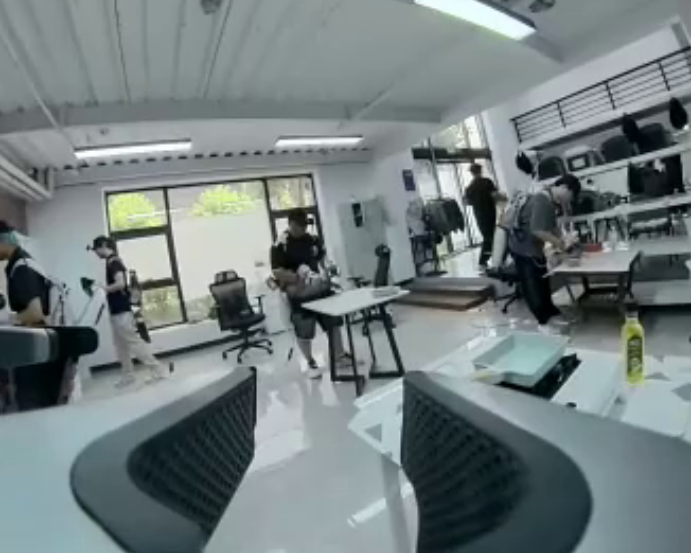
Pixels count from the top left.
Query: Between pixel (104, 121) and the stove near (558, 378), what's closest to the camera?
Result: the stove near (558, 378)
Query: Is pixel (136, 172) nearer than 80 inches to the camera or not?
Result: no
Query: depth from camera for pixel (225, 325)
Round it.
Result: about 405 centimeters
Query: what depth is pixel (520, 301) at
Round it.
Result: about 384 centimeters
